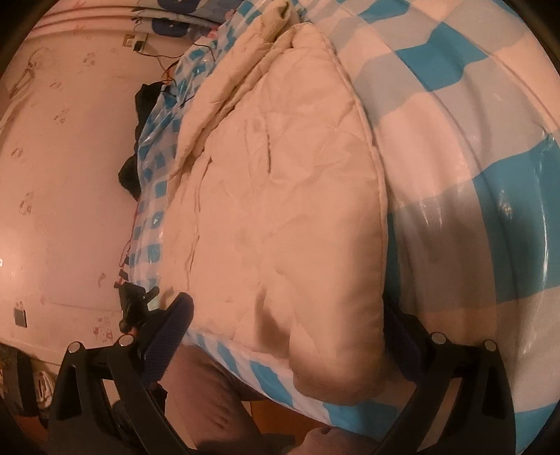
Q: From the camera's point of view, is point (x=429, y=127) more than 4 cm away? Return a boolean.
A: True
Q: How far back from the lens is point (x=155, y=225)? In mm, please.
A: ~625 mm
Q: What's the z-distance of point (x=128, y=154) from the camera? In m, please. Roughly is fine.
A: ~0.84 m
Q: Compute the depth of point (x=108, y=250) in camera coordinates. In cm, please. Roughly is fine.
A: ~73 cm
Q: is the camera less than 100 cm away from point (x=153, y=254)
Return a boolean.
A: True
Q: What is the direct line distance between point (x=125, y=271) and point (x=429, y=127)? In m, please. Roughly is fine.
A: ~0.99 m
